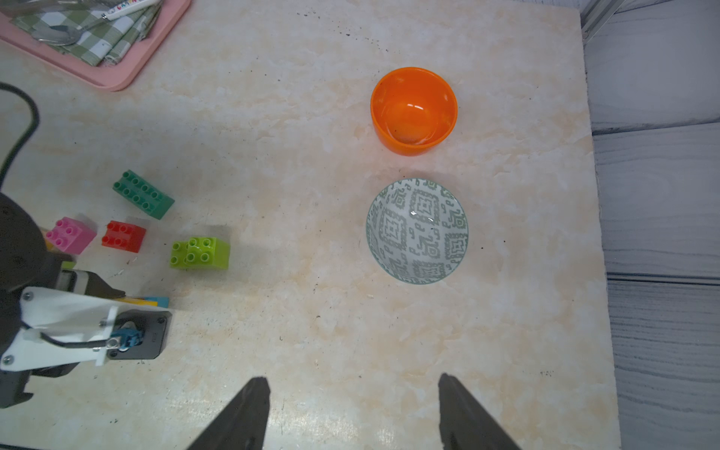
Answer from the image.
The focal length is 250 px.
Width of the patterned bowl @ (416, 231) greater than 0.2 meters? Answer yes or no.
no
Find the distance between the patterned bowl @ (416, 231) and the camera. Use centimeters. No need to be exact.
32
